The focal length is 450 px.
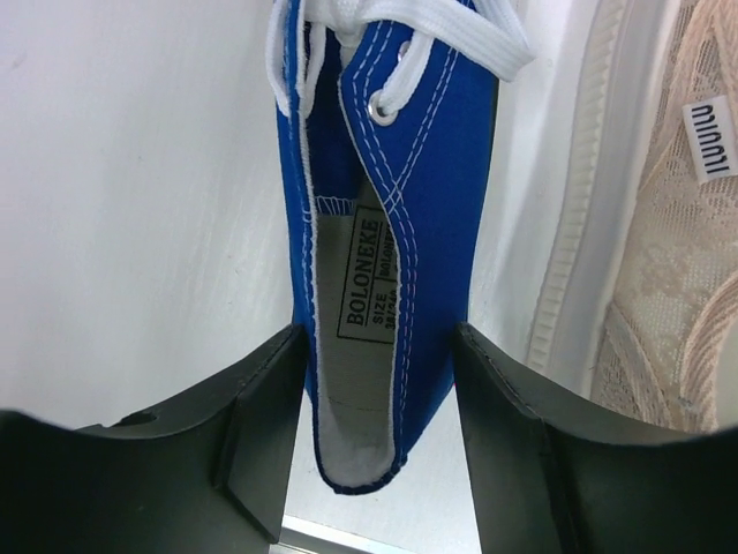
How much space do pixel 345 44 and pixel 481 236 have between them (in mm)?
94

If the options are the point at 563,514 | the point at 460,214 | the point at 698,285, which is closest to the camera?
the point at 563,514

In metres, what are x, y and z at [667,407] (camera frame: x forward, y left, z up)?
(0.116, -0.076, -0.034)

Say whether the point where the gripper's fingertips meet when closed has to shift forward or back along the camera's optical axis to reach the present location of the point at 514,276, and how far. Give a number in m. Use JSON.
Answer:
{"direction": "forward", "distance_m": 0.036}

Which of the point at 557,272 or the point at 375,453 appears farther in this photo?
the point at 557,272

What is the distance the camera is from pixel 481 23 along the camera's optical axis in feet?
0.390

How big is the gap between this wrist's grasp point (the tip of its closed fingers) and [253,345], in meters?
0.070

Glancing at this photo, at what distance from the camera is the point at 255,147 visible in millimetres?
186

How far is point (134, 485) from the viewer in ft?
0.172

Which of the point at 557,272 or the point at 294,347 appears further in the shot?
the point at 557,272

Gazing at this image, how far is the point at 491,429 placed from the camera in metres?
0.096

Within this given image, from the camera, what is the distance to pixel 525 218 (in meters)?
0.184

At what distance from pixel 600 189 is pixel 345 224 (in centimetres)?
9.0

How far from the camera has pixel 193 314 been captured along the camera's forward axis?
0.634 ft

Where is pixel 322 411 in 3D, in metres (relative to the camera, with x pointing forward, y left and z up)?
(0.123, 0.014, -0.036)

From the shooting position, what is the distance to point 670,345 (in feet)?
0.387

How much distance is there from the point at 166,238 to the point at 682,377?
0.620 feet

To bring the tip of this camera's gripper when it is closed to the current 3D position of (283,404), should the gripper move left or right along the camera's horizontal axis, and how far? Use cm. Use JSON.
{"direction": "left", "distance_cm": 2.5}

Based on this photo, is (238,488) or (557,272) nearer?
(238,488)

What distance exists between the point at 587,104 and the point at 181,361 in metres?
0.196

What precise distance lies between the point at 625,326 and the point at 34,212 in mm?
234

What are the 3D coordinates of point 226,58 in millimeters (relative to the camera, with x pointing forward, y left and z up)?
(183, 61, 90)

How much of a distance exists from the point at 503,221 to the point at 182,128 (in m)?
0.138

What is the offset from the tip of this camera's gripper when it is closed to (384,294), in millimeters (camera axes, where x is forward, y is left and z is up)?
(0, -2, 13)

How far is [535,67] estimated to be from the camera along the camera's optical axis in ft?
0.583

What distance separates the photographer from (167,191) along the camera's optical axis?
189 millimetres

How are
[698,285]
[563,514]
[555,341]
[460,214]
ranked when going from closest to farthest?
1. [563,514]
2. [698,285]
3. [460,214]
4. [555,341]
